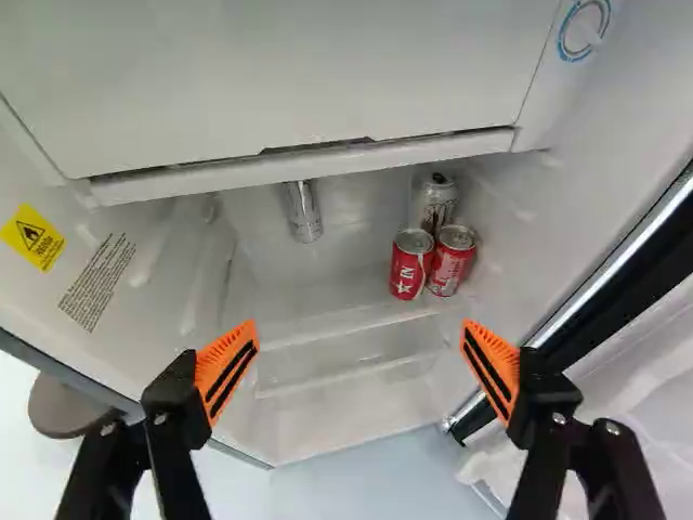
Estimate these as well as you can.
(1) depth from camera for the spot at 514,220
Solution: 30.1 cm.
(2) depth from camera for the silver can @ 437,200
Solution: 35.9 cm.
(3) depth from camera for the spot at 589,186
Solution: 21.5 cm.
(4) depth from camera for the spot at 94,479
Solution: 8.2 cm.
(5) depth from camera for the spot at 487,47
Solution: 16.5 cm.
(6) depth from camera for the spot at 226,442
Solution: 37.6 cm.
